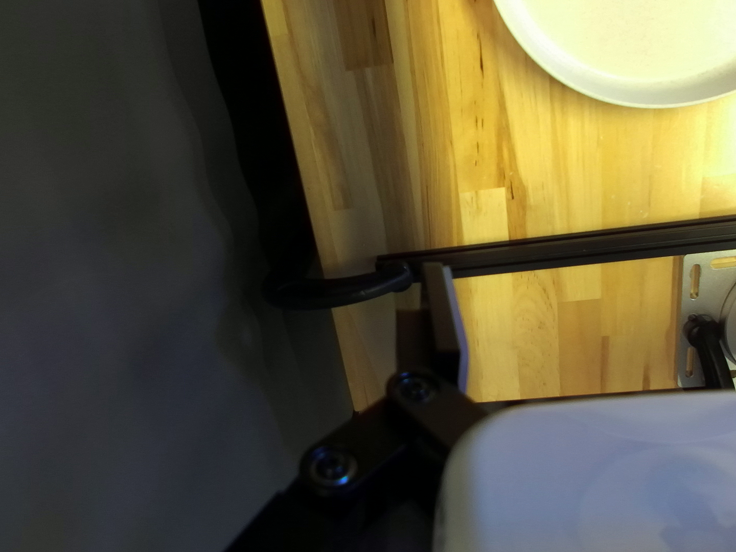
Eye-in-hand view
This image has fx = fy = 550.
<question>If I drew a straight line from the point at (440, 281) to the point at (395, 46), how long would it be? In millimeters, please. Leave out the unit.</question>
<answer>293</answer>
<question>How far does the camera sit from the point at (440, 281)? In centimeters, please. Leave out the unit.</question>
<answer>12.9</answer>
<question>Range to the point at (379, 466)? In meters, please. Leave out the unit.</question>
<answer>0.093</answer>
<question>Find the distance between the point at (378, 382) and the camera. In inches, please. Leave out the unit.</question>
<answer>19.4</answer>
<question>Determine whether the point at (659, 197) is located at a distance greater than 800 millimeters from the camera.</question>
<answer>No.</answer>
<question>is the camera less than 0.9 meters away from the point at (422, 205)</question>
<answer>Yes.</answer>
